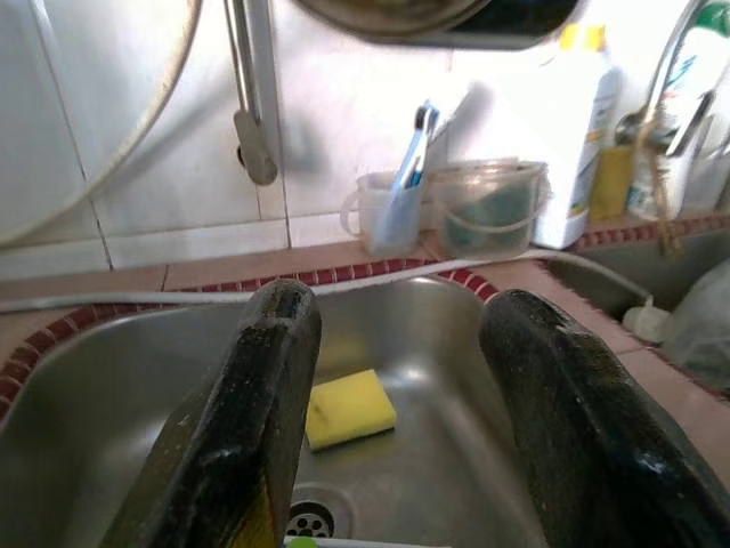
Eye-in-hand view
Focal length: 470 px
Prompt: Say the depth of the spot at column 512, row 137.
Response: Close to 52.6 centimeters.

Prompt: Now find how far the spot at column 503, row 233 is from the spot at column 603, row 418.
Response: About 41.9 centimeters, straight-line.

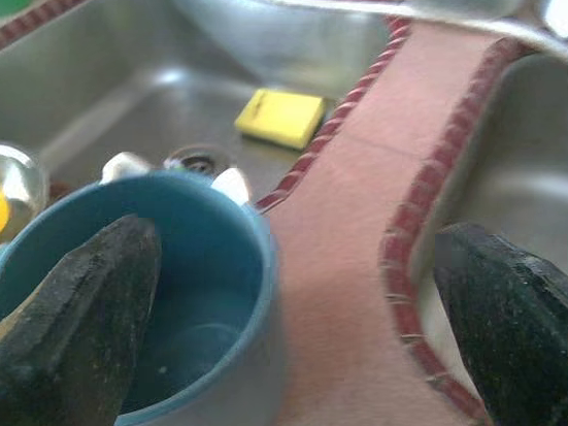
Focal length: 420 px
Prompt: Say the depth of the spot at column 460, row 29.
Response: Close to 35.8 centimeters.

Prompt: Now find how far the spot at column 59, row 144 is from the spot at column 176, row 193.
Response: About 46.8 centimeters, straight-line.

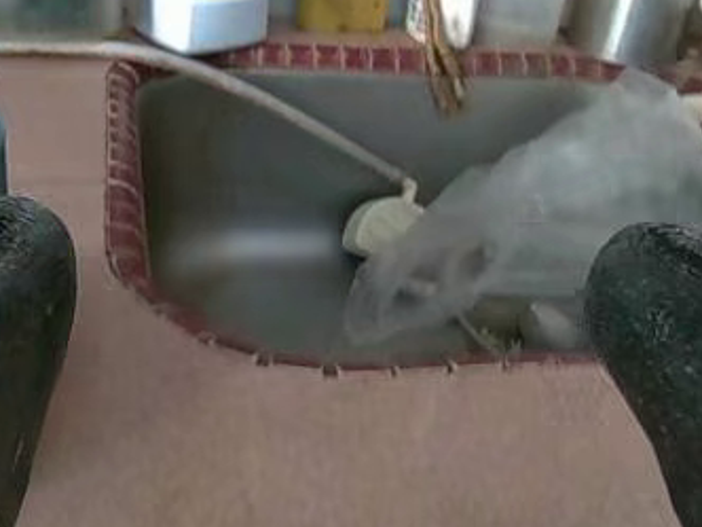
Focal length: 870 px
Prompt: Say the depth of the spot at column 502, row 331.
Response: Close to 55.2 centimeters.

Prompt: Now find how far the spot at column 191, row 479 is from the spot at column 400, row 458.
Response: About 6.0 centimeters, straight-line.

